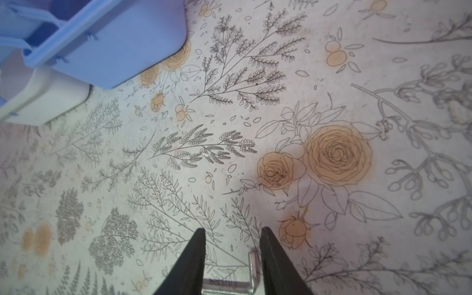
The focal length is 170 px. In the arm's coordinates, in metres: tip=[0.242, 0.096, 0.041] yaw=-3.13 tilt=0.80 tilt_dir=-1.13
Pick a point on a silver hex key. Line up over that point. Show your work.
Silver hex key: at (251, 268)
Going straight down, the gripper lands at: (248, 225)
Error right in the image: about 0.001 m
Error up in the image: about -0.026 m
Image right, in the arm's axes = (cos(yaw), sin(yaw)) = (cos(-3.13), sin(-3.13)) = (-1.000, -0.012)
Image up, in the arm's axes = (-sin(yaw), cos(yaw)) = (0.012, -1.000)
Move = error right * image right + error up * image up = 0.001 * (-1.000, -0.012) + (-0.026) * (0.012, -1.000) = (-0.001, 0.026) m
Target = tip + move = (0.242, 0.096) + (-0.001, 0.026) = (0.241, 0.122) m
Length of the move = sqrt((-0.001)^2 + 0.026^2) = 0.026 m
Lined up to begin with (within 0.02 m)? 0.026 >= 0.02, so no
